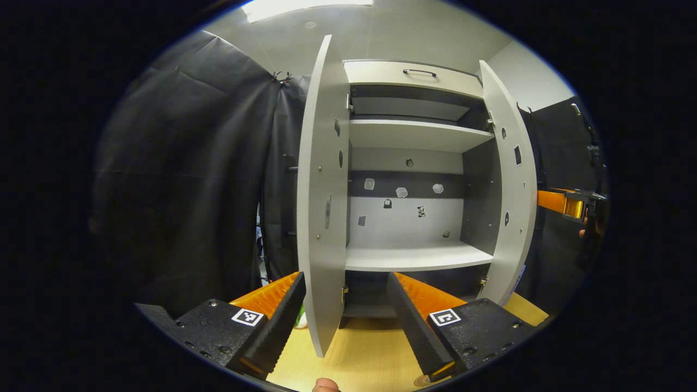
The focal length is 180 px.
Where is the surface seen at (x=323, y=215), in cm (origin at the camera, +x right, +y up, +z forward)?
(-3.3, -2.6, 22.9)

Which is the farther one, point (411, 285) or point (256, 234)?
point (256, 234)

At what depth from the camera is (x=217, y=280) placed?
44.0 centimetres

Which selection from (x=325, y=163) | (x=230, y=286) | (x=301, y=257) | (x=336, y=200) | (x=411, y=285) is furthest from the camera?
(x=230, y=286)

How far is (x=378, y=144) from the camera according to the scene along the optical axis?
62.2cm

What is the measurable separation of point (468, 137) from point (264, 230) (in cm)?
94.4

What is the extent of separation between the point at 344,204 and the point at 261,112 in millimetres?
706

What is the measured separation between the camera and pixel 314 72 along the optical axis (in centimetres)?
18.1

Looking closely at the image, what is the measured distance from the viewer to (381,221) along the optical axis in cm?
68.0

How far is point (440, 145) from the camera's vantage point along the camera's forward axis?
1.837ft

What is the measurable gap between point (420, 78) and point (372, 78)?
15.3 cm

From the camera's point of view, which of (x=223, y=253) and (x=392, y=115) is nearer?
(x=223, y=253)

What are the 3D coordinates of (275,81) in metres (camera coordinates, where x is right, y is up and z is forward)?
(-0.419, 0.768, 0.731)

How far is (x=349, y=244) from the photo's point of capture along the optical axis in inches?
25.70

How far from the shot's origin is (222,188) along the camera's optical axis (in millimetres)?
516

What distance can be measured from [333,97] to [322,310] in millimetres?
392

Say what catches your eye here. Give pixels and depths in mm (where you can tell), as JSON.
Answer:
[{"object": "grey cabinet", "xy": [414, 255], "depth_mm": 501}, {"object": "round coaster", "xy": [420, 381]}, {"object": "light wooden table", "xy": [359, 359]}]

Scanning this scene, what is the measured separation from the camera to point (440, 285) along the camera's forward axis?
0.512m
